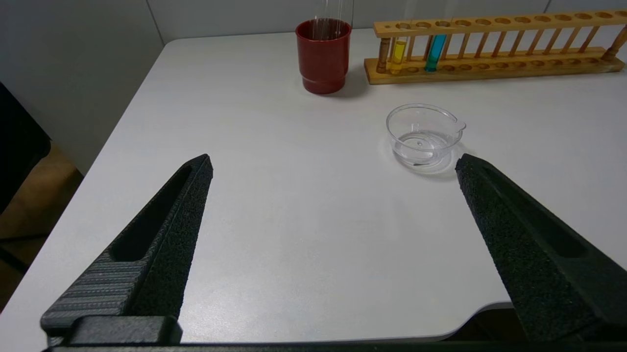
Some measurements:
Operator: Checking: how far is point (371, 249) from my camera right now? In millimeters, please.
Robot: ~309 millimeters
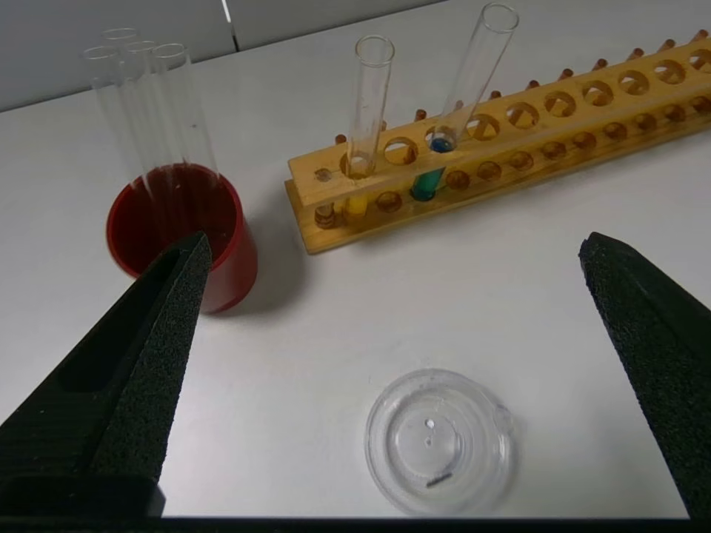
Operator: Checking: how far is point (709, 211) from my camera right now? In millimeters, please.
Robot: ~398 millimeters
